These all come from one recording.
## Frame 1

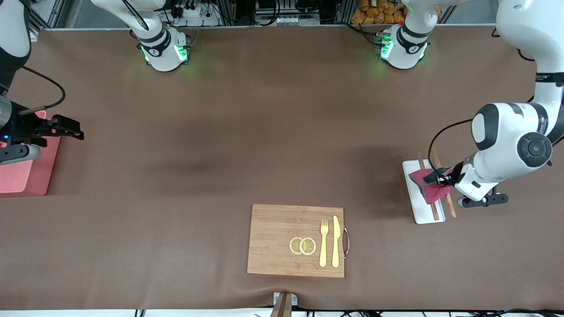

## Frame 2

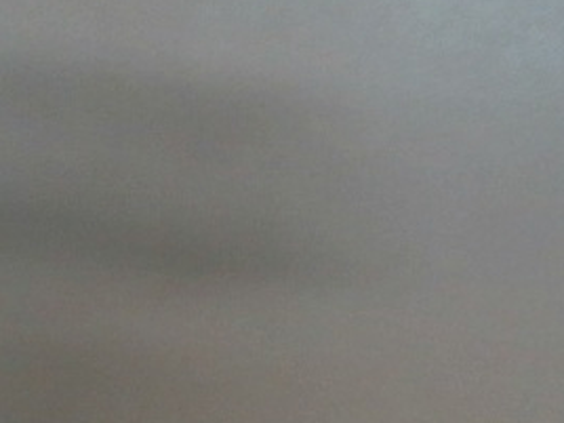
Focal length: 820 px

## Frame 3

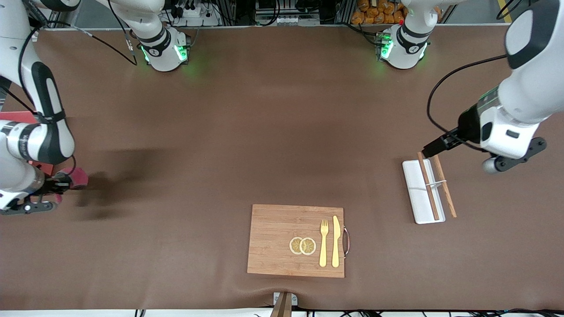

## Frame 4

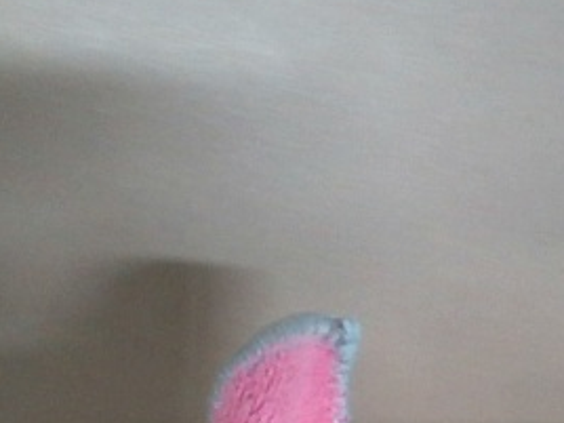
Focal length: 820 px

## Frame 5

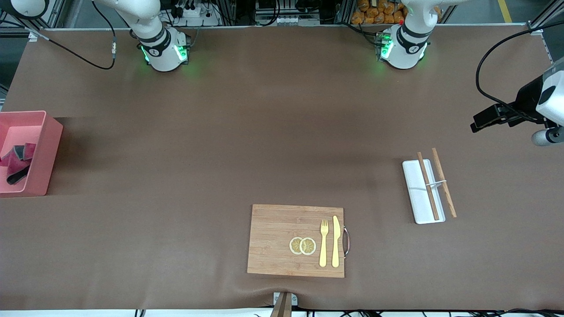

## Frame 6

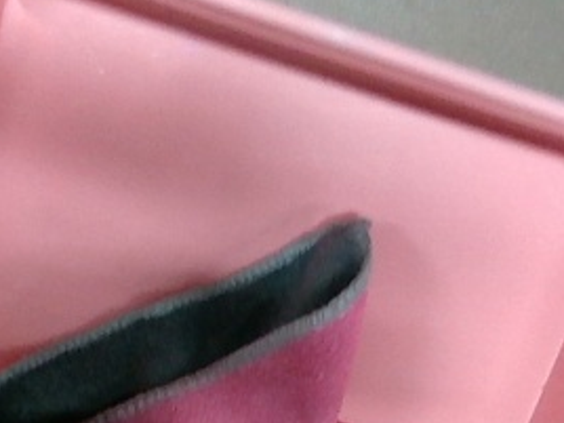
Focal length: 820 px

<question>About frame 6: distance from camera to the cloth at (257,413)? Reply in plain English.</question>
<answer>Roughly 270 mm.</answer>
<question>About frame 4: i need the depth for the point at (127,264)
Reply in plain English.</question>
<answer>Maybe 232 mm.</answer>
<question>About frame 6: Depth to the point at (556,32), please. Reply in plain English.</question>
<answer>Estimated at 273 mm.</answer>
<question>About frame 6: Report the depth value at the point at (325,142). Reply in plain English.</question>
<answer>It's about 276 mm away.</answer>
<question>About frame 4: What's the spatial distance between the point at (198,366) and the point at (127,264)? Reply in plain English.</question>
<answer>Close to 38 mm.</answer>
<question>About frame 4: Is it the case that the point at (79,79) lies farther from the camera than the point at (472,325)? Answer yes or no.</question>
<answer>No.</answer>
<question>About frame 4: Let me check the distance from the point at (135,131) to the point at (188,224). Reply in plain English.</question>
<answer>Close to 30 mm.</answer>
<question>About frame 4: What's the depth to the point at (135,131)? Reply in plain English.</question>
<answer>Looks like 226 mm.</answer>
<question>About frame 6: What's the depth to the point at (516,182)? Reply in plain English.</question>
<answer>I'd estimate 285 mm.</answer>
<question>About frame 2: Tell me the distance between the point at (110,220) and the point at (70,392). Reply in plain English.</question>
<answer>Approximately 132 mm.</answer>
